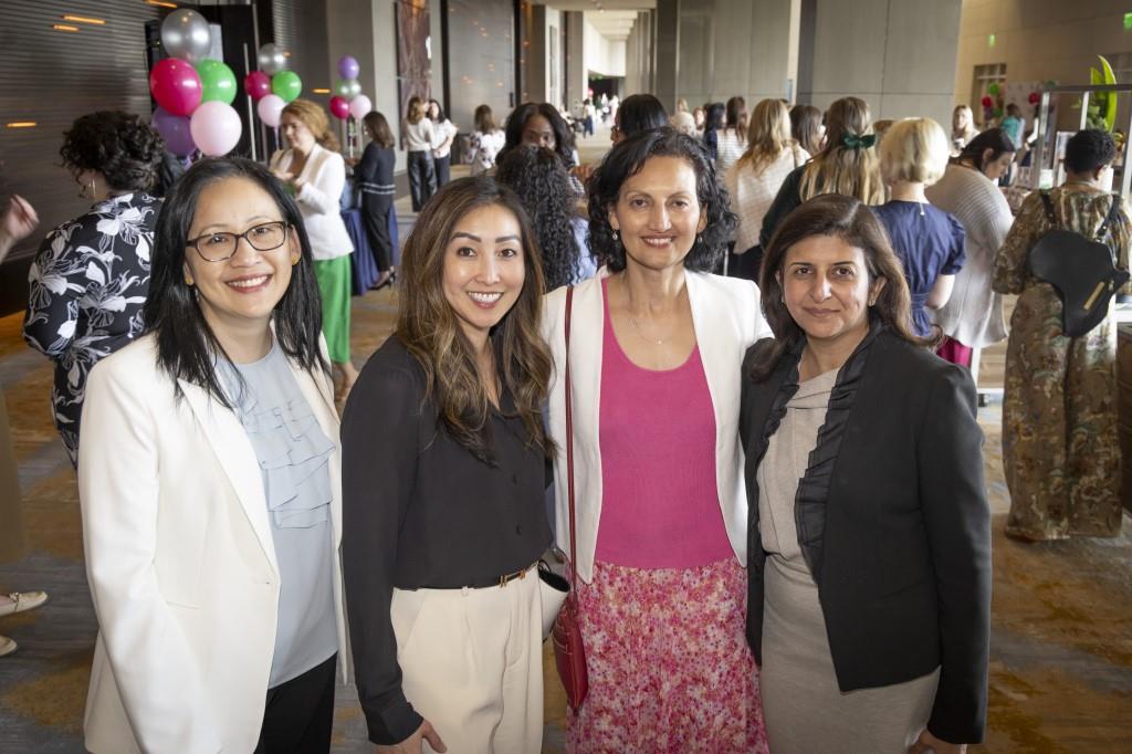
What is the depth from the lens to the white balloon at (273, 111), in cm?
868.8
